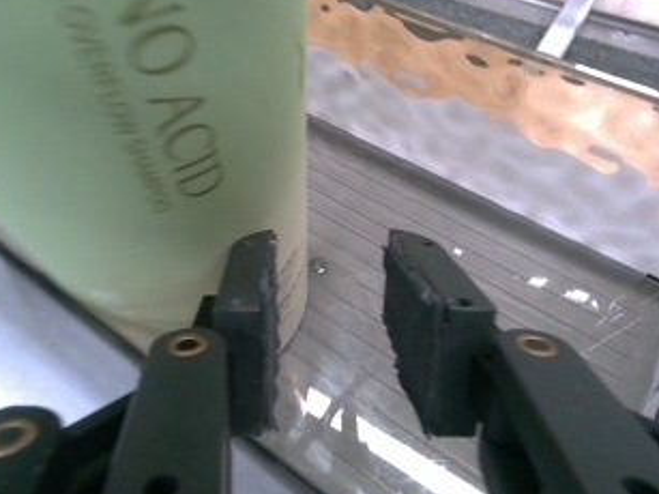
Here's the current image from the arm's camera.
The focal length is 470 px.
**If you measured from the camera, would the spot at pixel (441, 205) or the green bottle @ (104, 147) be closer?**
the green bottle @ (104, 147)

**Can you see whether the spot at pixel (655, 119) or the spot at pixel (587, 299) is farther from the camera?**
the spot at pixel (587, 299)

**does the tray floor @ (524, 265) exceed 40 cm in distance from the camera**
no

